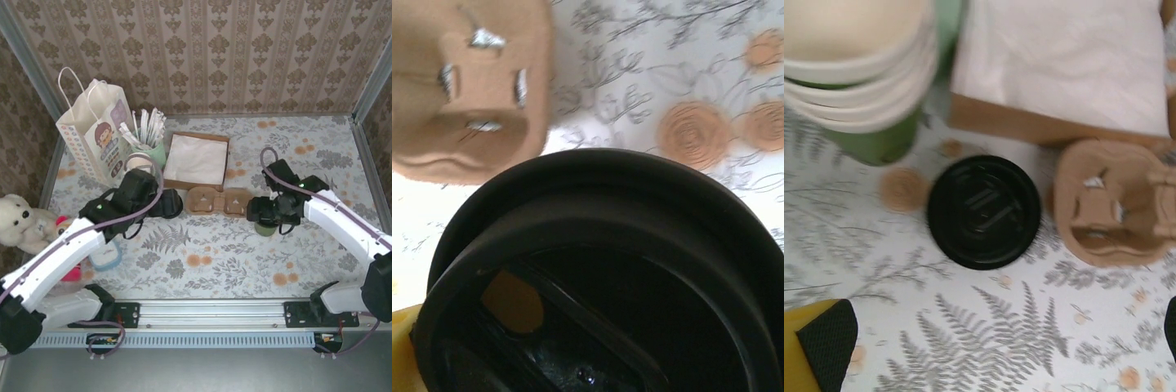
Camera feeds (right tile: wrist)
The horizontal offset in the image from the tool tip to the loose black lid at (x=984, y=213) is 1.9 cm to the left.
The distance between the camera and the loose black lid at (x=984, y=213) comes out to 26.3 cm.
